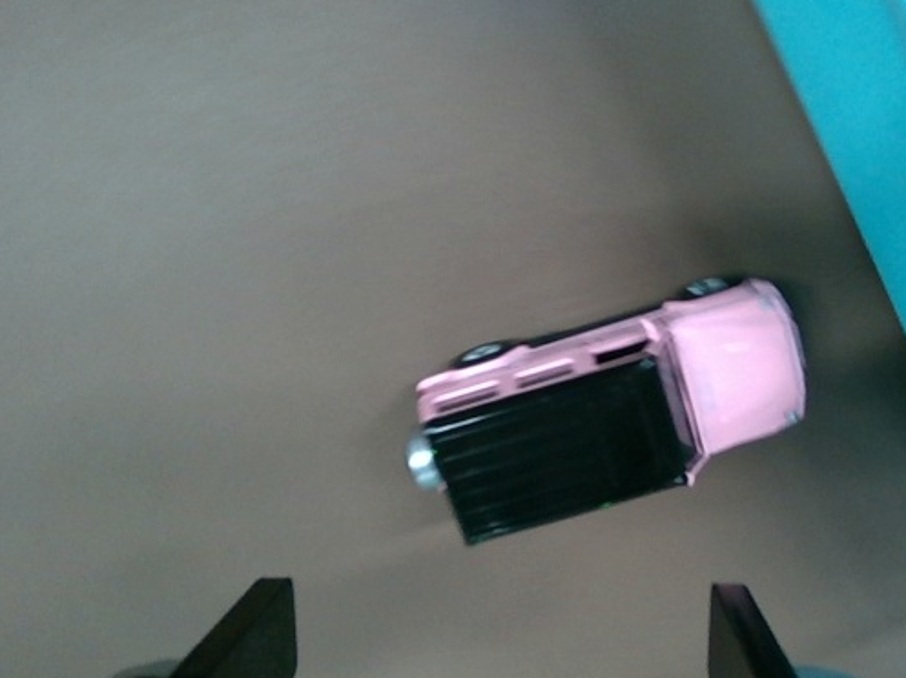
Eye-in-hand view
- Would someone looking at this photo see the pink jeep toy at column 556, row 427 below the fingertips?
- No
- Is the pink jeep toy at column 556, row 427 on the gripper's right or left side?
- Right
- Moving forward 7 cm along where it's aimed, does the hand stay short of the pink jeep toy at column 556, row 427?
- No
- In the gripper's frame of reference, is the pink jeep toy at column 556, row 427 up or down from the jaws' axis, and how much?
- Up by 2.8 cm
